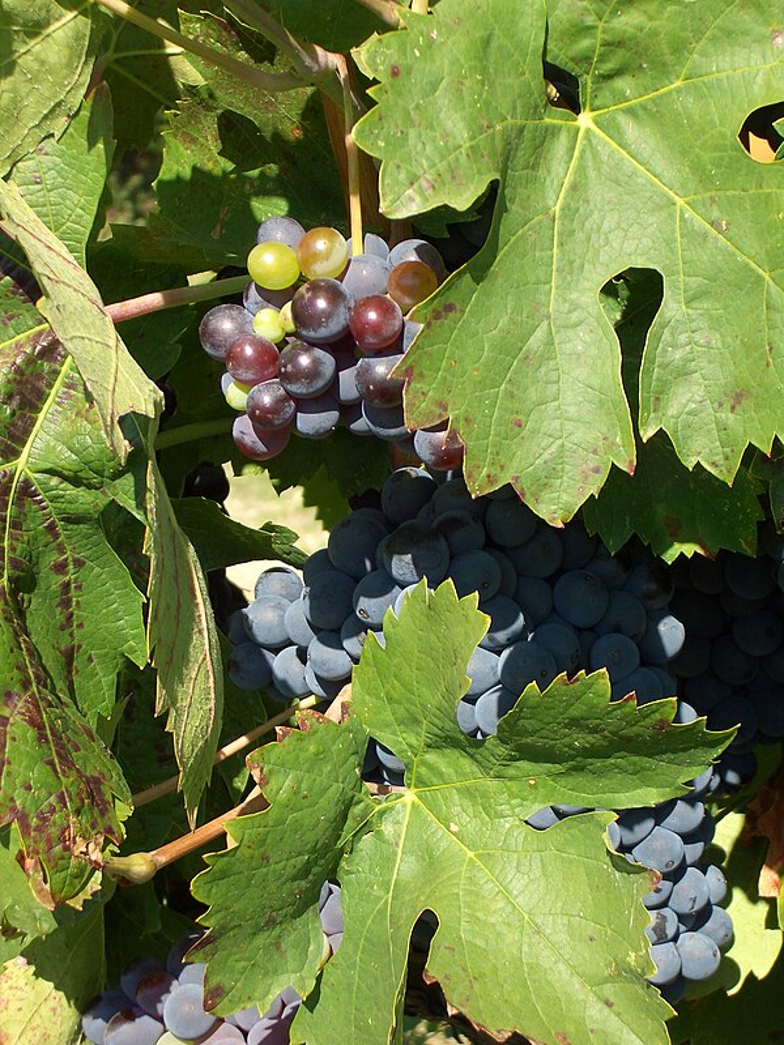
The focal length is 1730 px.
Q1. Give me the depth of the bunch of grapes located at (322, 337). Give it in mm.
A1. approximately 432 mm

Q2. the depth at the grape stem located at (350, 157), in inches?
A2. approximately 17.5 in

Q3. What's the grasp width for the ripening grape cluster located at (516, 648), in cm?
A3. approximately 8.6 cm

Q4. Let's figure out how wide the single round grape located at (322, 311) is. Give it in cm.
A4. approximately 1.4 cm

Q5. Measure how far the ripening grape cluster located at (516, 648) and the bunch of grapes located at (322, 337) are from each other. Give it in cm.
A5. approximately 9.8 cm

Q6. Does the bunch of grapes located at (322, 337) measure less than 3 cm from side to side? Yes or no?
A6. no

